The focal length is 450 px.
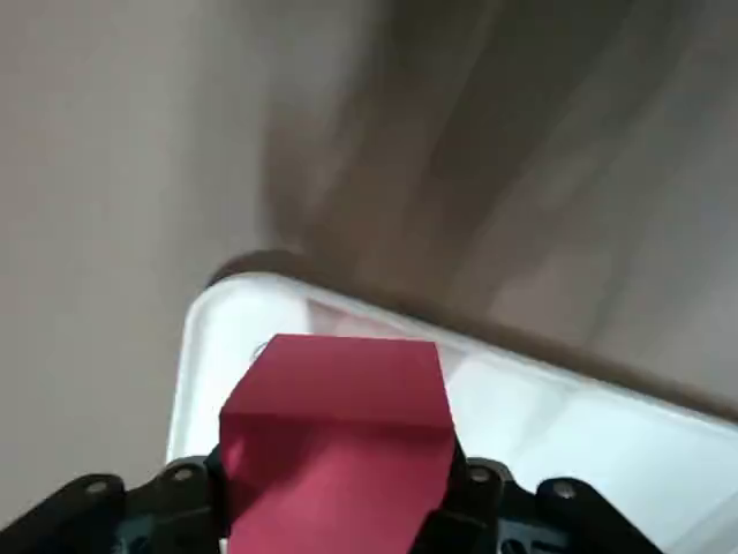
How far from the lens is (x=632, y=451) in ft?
0.73

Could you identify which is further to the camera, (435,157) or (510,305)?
(510,305)

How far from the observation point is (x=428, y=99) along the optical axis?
152mm

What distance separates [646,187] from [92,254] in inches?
8.77

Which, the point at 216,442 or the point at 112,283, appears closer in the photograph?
the point at 112,283

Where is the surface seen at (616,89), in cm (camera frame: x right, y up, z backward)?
(8.1, 6.4, -14.6)

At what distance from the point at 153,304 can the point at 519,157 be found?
0.545 ft

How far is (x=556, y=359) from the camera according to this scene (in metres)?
0.20

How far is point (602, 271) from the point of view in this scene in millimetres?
178

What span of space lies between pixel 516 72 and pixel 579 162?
3.9 centimetres

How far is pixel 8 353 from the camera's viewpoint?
8.78 inches

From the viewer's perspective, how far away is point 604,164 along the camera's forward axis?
15.8 centimetres

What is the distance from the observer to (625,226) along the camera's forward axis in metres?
0.17

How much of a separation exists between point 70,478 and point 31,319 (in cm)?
11.9

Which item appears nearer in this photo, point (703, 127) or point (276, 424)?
point (276, 424)

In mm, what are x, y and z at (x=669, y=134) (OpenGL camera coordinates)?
(102, 51, -151)

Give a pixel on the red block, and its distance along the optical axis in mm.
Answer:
(340, 421), 112 mm

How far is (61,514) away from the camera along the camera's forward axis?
0.295 ft
